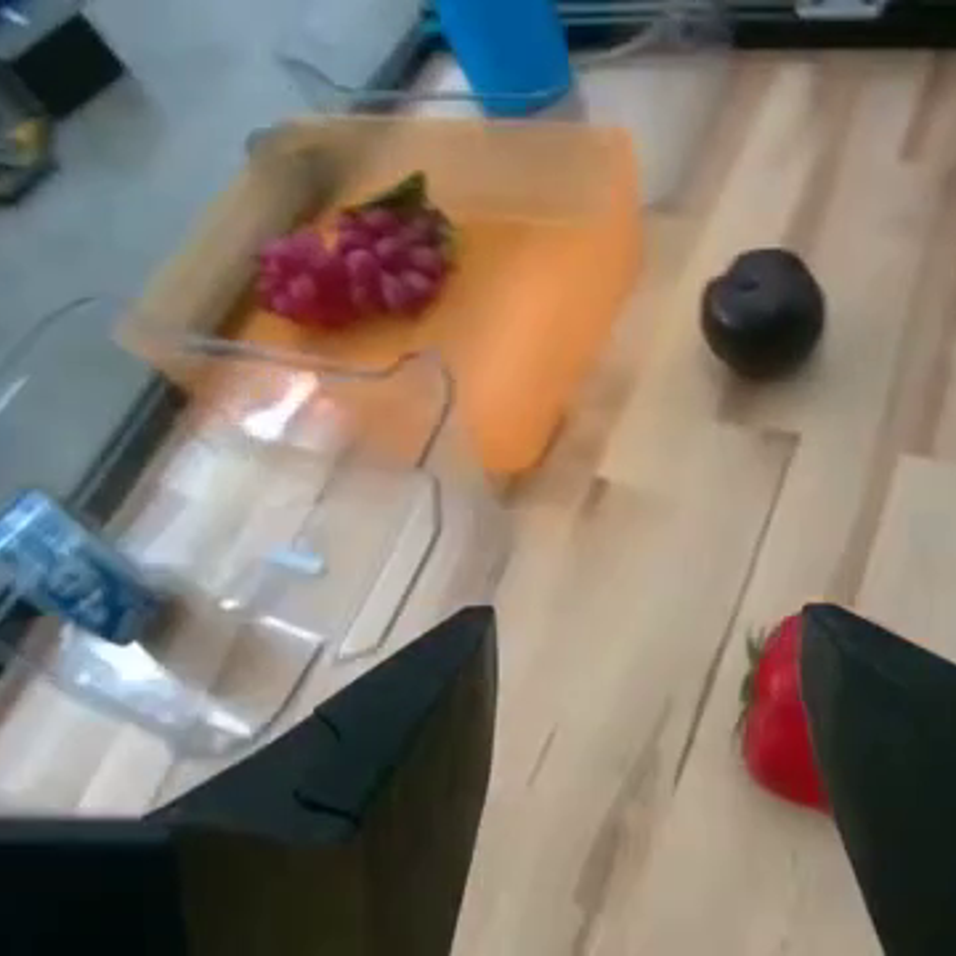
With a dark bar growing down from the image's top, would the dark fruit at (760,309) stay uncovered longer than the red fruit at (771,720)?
no
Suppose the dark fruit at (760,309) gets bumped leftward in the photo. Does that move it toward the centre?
yes
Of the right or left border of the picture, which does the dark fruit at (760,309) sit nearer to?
right
